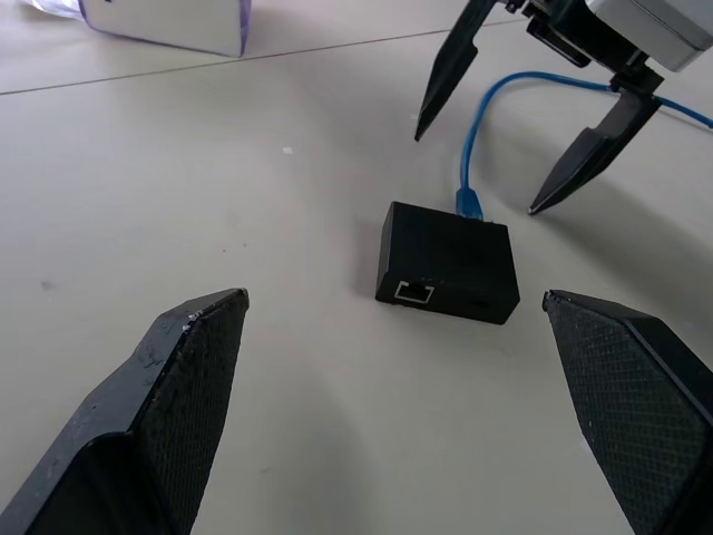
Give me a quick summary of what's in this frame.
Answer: A small black box with a port on its front and a blue cable in its back sits between gripper fingers, with a second gripper at the upper right.
dist the surface at (217,57) to the surface at (299,74)?
Answer: 5.4 centimetres
How far is the surface at (466,205) to the empty port at (416,292)?
Answer: 6.9 centimetres
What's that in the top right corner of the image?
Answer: another robot gripper
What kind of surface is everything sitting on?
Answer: It's a plain, light-coloured tabletop with a few small marks.
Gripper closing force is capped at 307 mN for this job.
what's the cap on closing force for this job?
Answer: 307 mN
